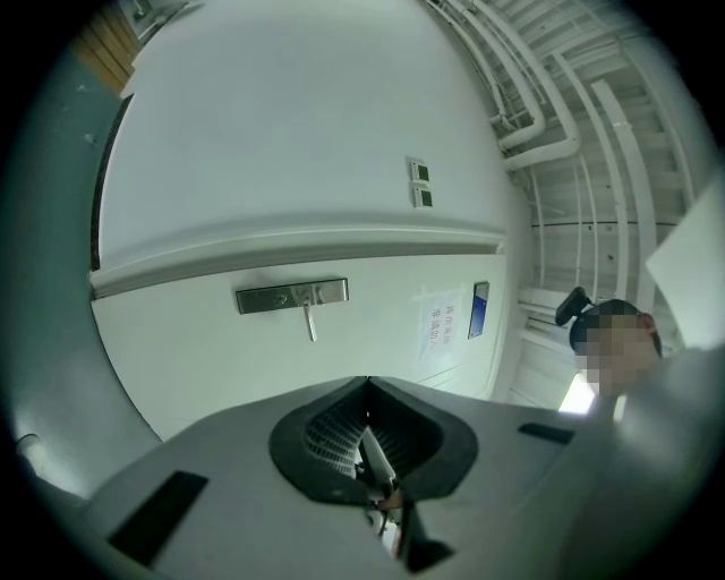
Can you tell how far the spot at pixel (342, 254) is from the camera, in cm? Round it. 57cm, roughly.
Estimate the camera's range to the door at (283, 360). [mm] It's roughly 527mm from the lens.
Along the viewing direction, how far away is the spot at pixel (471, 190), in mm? Its depth is about 754mm.
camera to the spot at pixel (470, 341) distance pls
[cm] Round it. About 83cm from the camera.
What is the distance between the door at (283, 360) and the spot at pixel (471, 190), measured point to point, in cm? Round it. Roughly 118cm.
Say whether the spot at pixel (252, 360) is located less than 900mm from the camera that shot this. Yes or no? Yes.
